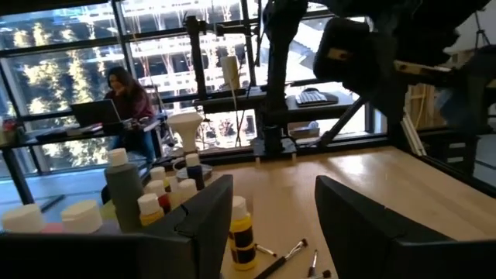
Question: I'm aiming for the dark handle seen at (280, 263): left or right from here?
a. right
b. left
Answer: a

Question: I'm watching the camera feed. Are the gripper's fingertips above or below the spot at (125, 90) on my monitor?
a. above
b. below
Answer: b

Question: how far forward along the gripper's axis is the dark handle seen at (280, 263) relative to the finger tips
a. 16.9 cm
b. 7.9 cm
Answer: a

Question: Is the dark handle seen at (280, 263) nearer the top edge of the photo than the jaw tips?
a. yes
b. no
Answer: b

